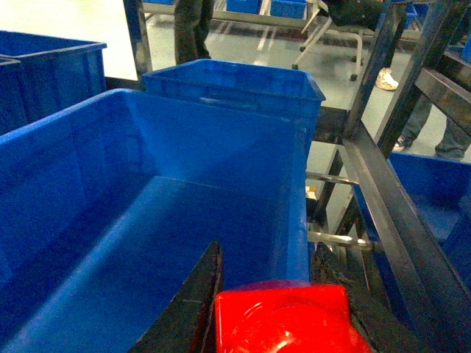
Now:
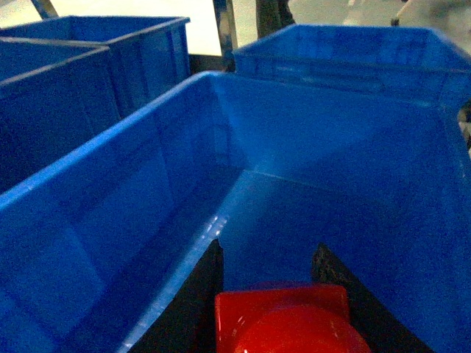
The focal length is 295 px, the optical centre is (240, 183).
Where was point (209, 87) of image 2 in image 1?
[122, 102]
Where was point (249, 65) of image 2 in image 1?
[157, 86]
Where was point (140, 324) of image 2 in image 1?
[50, 300]
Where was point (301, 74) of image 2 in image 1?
[199, 96]
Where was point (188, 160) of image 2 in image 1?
[100, 164]
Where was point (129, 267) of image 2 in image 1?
[40, 256]
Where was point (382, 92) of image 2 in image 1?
[259, 112]
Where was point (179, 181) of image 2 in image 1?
[91, 181]
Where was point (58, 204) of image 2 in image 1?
out of view
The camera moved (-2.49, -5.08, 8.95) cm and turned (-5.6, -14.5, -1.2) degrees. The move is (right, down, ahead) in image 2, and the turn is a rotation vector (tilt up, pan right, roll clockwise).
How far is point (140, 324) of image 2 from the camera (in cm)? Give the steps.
Match in image 1: (50, 300)
Lens distortion: small
With the camera's turn undone = (50, 300) rotated by (5.6, 14.5, 1.2) degrees = (145, 254)
Shift in y = 254 - 324 = -70 px
Pixels from centre = 254 - 183 = 71 px
Depth = (focal length × move down - pixels from centre × move ahead) / shift = (295 × (-5.08) - 71 × 8.95) / (-70) = (-1498.6 - 635.45) / (-70) = -2134.05 / (-70) = 30.5 cm
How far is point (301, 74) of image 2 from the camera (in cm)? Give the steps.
Match in image 1: (199, 96)
Lens distortion: small
With the camera's turn undone = (199, 96) rotated by (5.6, 14.5, 1.2) degrees = (276, 64)
Shift in x = 276 - 301 = -25 px
Pixels from centre = 276 - 240 = 36 px
Depth = (focal length × move right - pixels from centre × move ahead) / shift = (295 × (-2.49) - 36 × 8.95) / (-25) = (-734.55 - 322.2) / (-25) = -1056.75 / (-25) = 42.3 cm
